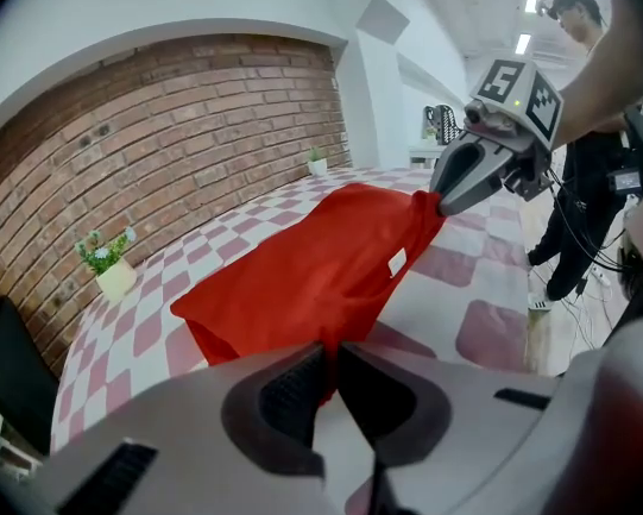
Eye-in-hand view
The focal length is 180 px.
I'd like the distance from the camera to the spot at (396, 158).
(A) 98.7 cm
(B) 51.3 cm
(A)

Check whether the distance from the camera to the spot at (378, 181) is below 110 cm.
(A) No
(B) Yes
(B)

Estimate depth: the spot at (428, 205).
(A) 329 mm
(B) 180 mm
(B)

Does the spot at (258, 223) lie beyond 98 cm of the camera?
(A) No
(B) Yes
(A)

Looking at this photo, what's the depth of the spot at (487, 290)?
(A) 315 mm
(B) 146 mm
(B)

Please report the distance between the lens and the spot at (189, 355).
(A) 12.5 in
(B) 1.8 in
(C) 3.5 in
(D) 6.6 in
(D)

